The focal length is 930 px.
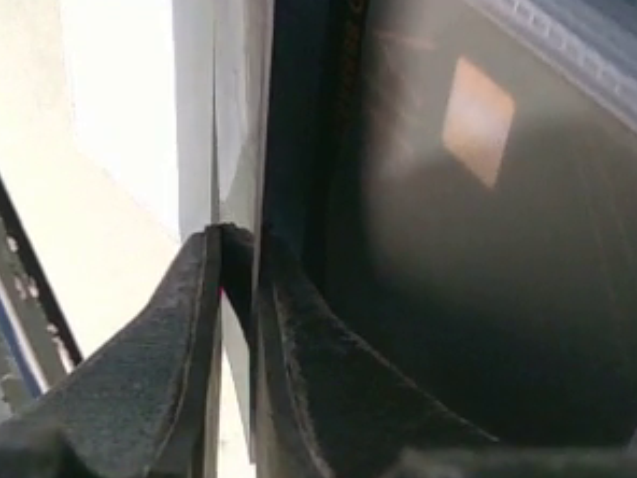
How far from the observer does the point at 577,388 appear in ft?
0.31

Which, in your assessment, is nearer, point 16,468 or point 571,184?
point 16,468

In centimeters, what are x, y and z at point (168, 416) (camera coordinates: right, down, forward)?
(-1.3, 1.5, 7.9)

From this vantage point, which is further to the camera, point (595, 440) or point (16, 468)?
point (595, 440)

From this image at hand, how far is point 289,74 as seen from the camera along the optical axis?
0.371 feet

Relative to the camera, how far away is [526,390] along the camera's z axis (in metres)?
0.10

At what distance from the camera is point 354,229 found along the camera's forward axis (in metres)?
0.12

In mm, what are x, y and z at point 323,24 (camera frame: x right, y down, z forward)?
(0, -25, 109)

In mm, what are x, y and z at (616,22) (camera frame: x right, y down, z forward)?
(26, -19, 81)

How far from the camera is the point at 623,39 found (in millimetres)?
80

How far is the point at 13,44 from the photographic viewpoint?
0.797ft

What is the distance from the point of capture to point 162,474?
0.198ft

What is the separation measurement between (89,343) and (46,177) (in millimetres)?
57

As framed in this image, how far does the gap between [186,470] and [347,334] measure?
1.43 inches

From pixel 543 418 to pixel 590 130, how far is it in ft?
0.11

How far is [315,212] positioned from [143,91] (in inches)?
2.15

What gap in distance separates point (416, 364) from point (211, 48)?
2.08 inches

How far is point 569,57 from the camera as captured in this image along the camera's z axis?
0.273 ft

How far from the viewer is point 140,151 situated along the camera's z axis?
17.3 cm
